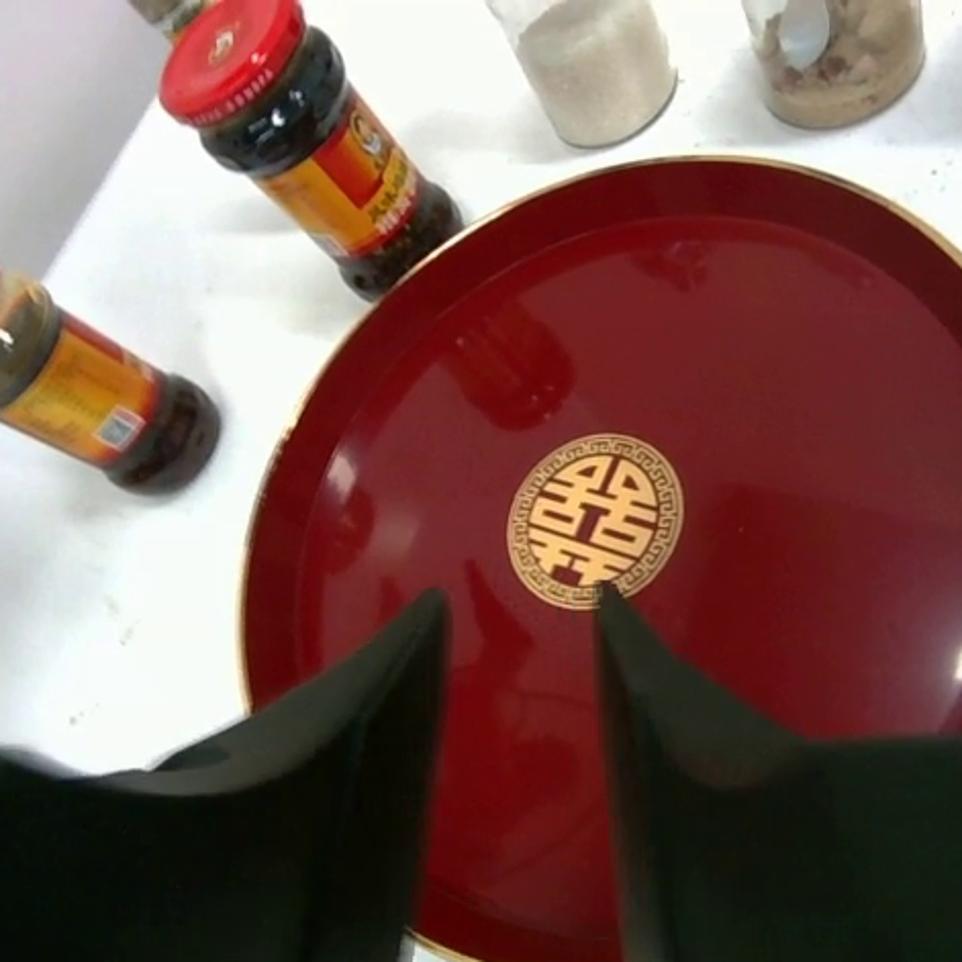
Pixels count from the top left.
the round dark red plate near (717, 387) separation from fingertips (centimeters): 18
